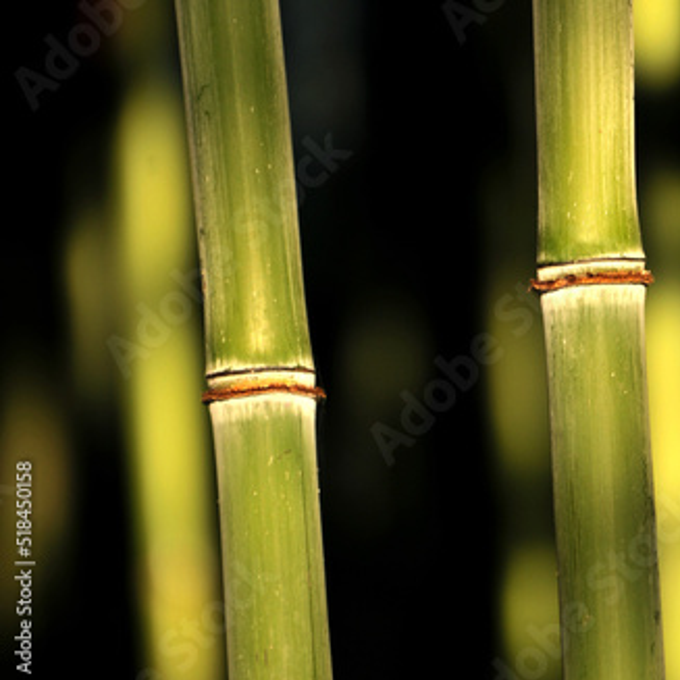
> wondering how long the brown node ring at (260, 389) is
About 42 mm, I think.
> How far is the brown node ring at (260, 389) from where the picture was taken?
Estimated at 721 mm.
